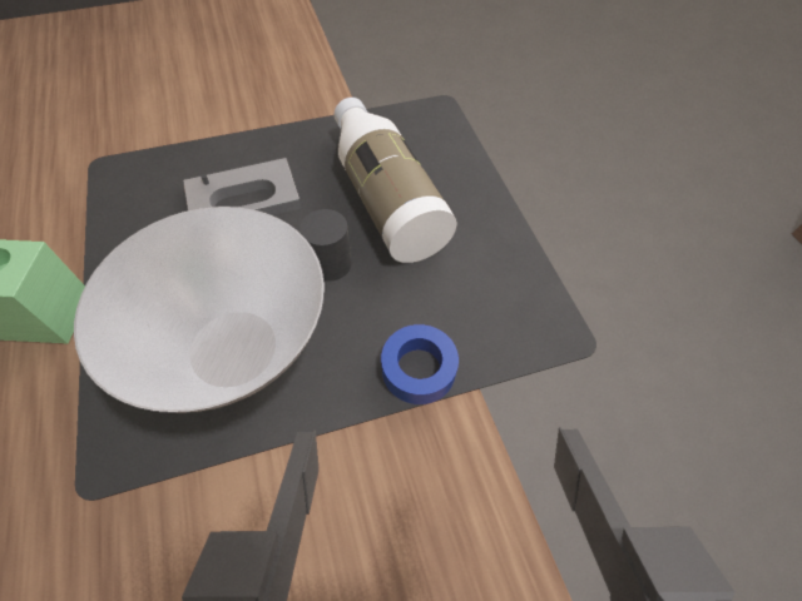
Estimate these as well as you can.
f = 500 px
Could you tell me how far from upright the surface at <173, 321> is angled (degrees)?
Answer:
roughly 36°
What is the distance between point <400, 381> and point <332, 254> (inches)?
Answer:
roughly 4.4 inches
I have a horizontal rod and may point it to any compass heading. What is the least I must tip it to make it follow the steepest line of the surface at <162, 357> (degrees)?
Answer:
roughly 54°
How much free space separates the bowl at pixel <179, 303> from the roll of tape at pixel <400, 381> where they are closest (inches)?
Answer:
roughly 2.2 inches
